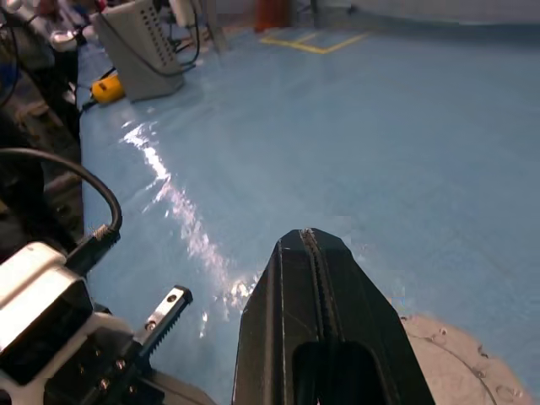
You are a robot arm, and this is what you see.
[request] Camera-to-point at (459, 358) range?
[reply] 14.6 cm
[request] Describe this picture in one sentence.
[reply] A black gripper extends over a shiny blue surface, with a white and black device and a cable at the left and a grey vented box, a yellow object and other items in the background.
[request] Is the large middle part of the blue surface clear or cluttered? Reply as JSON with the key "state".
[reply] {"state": "clear"}
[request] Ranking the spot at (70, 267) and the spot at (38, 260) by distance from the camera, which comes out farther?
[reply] The spot at (70, 267)
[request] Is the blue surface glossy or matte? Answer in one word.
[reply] Glossy
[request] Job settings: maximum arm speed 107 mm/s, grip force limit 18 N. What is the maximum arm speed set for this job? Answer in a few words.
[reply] 107 mm/s
